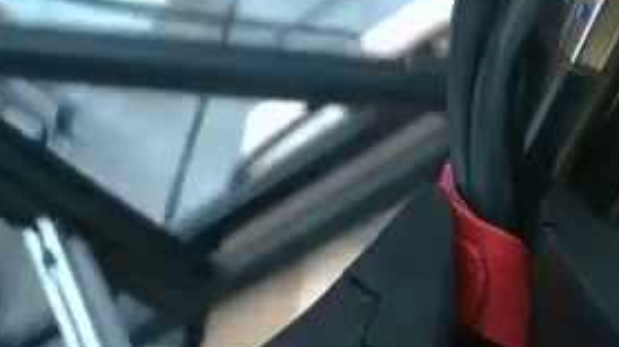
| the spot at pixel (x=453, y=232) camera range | 9cm. |
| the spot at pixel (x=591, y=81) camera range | 10cm. |
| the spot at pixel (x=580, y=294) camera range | 7cm. |
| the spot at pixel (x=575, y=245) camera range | 8cm. |
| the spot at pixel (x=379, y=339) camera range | 6cm. |
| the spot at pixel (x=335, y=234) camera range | 40cm. |
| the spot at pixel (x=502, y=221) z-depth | 9cm. |
